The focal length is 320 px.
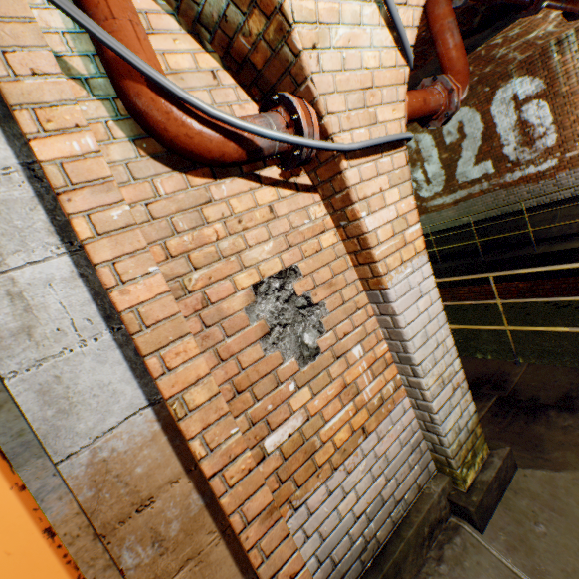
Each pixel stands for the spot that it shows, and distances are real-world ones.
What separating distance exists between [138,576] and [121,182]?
157 centimetres

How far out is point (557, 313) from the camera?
7.75 meters

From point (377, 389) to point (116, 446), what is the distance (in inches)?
59.6

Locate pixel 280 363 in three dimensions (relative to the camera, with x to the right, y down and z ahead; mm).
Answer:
(-49, 401, 1728)

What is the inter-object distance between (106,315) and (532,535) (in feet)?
9.46

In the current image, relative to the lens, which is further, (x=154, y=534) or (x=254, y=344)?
(x=254, y=344)

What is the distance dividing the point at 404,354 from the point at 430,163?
35.3ft

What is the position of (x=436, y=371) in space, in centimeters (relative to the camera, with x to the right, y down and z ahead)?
(100, 56, 214)

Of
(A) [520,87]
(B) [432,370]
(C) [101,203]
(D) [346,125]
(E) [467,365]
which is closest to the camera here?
(C) [101,203]

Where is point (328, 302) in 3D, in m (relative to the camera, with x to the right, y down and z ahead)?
(0.24, 0.08, 1.94)

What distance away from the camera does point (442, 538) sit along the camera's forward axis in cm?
213

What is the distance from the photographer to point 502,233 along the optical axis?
941 cm

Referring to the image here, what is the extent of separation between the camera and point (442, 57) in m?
2.72

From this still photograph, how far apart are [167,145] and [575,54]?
10.4 metres

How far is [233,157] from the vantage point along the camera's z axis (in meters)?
1.51

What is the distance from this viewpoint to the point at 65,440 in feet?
3.78

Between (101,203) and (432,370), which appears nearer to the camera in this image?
(101,203)

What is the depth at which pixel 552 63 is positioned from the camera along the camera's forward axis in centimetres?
755

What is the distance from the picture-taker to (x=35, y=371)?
1.12m

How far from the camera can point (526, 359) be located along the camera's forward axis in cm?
882

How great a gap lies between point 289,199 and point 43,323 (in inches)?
50.8

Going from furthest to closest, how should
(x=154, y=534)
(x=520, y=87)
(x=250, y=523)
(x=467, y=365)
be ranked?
(x=520, y=87) → (x=467, y=365) → (x=250, y=523) → (x=154, y=534)
